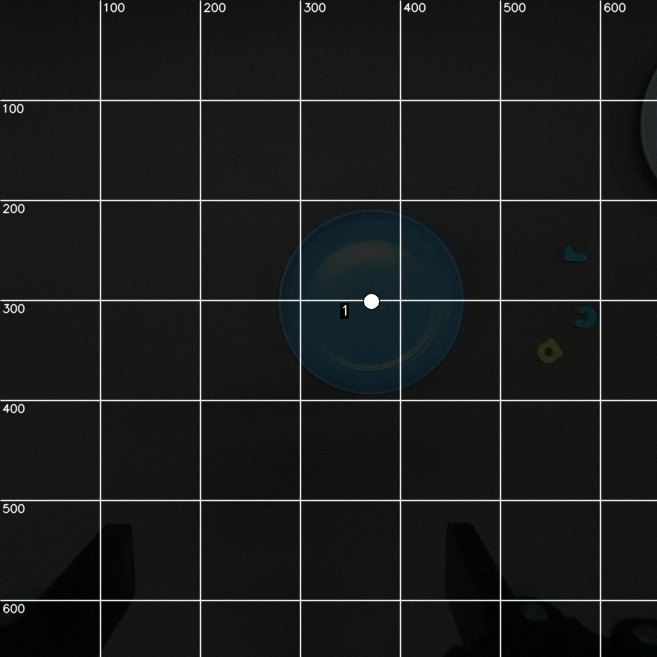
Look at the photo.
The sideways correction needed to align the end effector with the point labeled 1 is 6.1 cm to the right.
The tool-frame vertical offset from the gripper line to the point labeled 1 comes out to 6.1 cm up.
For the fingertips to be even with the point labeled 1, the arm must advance 42.8 cm.
